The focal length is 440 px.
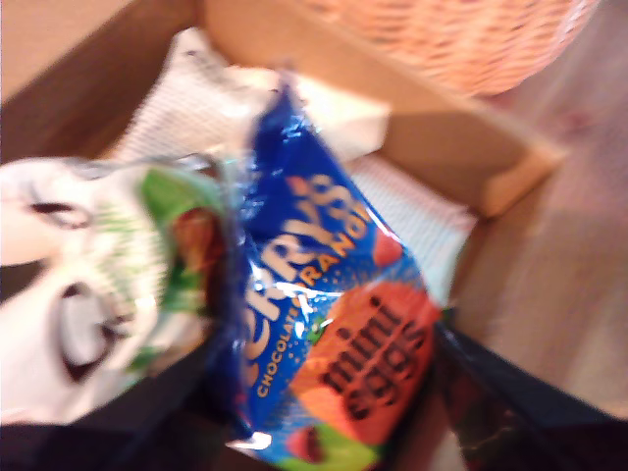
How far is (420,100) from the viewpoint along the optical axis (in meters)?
0.213

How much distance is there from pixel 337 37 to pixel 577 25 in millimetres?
141

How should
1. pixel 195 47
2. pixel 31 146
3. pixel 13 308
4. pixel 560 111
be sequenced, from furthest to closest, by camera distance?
pixel 560 111, pixel 195 47, pixel 31 146, pixel 13 308

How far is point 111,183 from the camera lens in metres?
0.131

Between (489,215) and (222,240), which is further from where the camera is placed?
(489,215)

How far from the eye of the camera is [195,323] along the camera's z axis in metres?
0.127

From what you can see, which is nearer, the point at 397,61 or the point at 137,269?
the point at 137,269

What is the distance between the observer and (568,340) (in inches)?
9.13

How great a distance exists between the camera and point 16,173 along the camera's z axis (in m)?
0.126

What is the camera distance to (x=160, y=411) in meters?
0.085

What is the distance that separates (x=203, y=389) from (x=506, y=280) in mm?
138

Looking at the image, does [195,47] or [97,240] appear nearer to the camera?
[97,240]

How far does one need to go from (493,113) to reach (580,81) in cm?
15.8

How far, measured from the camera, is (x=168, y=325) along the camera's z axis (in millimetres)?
123

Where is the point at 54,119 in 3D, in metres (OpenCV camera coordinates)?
(-0.107, -0.049, 0.179)

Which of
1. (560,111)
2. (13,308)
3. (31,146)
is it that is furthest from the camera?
(560,111)

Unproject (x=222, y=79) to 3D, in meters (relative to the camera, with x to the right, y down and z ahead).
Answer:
(-0.047, -0.076, 0.211)

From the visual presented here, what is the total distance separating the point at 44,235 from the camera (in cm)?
12.9

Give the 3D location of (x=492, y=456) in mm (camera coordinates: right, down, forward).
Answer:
(37, 46, 96)

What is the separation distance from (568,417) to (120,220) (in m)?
0.118

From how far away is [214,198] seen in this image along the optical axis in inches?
5.63

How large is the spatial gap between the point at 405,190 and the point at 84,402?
18.5 centimetres

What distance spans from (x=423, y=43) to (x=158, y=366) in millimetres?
191
